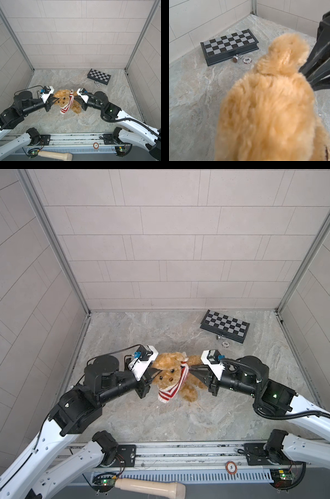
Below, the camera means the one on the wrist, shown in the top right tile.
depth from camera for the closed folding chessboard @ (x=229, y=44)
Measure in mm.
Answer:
666 mm
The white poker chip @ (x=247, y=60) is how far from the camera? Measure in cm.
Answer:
64.4 cm
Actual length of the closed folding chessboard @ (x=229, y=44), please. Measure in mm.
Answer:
247 mm
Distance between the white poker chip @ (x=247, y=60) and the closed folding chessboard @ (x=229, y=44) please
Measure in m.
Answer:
0.115 m
